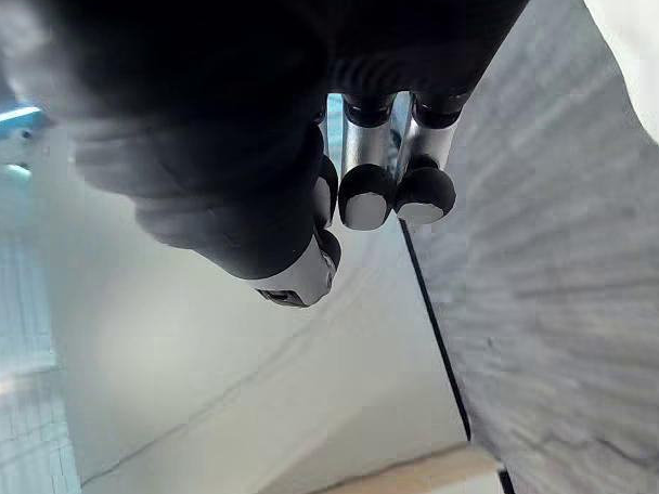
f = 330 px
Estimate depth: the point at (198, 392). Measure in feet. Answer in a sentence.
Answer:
In camera coordinates, the point at (198, 392) has a depth of 5.6 ft.
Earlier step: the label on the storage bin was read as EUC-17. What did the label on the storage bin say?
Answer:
The label on the storage bin said EUC-17.
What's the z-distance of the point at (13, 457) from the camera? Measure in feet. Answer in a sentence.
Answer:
The point at (13, 457) has a depth from the camera of 4.6 ft.
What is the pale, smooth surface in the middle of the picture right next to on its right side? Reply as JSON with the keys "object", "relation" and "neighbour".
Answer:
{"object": "pale smooth surface", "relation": "next to", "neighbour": "grey streaked surface"}
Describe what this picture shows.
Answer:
A black and silver robotic hand reaches down from the top of the view, in front of a pale smooth surface and a grey streaked surface with a thin dark line between them.
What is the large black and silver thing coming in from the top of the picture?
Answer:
A robotic hand
